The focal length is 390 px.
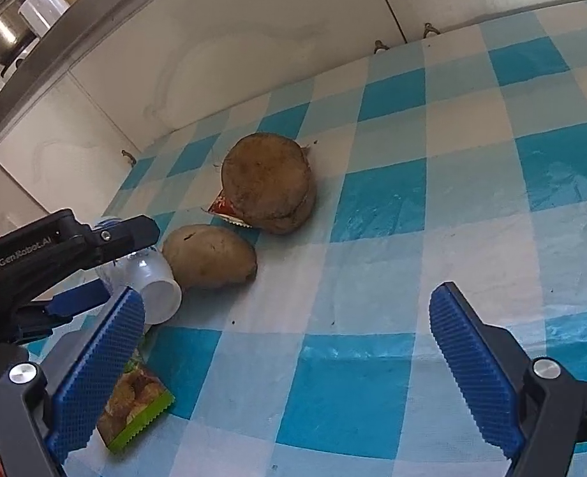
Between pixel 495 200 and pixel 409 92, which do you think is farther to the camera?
pixel 409 92

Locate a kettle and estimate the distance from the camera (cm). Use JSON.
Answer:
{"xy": [4, 23], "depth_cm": 63.2}

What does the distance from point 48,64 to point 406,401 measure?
0.546m

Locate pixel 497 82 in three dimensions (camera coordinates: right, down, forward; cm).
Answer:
(14.4, -10.4, 23.2)

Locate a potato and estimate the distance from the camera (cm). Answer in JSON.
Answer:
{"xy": [210, 257], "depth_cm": 22.9}

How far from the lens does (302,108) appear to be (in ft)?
1.138

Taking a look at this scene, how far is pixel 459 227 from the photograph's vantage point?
0.185m

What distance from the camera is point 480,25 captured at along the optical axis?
11.15 inches

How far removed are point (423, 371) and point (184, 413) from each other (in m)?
0.128

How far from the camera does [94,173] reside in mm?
617

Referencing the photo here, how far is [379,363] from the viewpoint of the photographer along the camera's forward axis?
6.43 inches

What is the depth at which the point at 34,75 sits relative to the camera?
0.434 metres

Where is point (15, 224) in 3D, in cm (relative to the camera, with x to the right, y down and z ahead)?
(-61.4, -0.9, 71.5)

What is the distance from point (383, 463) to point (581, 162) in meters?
0.171

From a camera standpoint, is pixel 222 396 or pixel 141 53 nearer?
pixel 222 396

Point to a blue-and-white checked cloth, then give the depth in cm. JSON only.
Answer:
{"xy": [479, 208], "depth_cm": 18.4}

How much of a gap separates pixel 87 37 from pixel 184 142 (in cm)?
18.4

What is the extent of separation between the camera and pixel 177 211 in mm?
345

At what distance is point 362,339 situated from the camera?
0.175 m

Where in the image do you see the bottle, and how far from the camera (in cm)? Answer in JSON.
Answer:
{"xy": [147, 282], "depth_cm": 20.0}

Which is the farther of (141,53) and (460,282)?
(141,53)
